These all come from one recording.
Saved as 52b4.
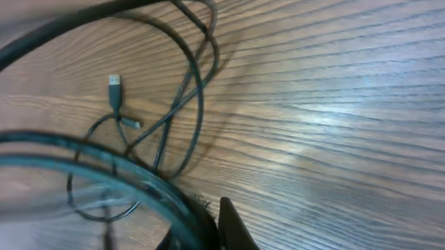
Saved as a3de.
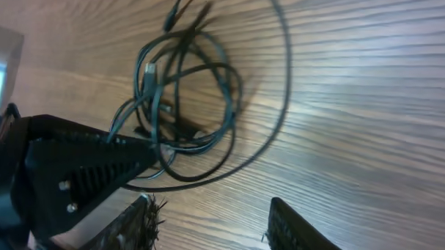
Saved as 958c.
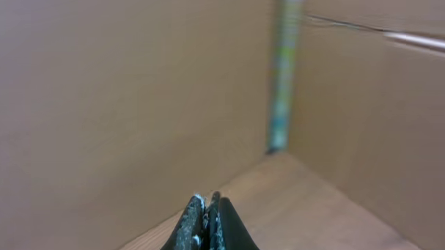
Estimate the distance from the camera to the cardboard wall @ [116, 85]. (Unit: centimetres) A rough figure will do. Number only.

42

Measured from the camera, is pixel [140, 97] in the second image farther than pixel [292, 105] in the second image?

yep

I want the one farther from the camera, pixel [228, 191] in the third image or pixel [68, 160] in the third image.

pixel [228, 191] in the third image

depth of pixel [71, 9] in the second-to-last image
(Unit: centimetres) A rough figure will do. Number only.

41

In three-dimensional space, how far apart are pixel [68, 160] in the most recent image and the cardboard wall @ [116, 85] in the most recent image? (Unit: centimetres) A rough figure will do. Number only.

17

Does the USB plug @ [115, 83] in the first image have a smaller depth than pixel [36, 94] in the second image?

yep

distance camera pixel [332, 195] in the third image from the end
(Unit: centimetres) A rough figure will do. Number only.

17

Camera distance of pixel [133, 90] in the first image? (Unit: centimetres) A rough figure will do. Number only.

28

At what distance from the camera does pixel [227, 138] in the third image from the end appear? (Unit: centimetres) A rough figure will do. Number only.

21

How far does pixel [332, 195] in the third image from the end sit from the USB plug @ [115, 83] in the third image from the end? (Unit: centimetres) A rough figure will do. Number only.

26

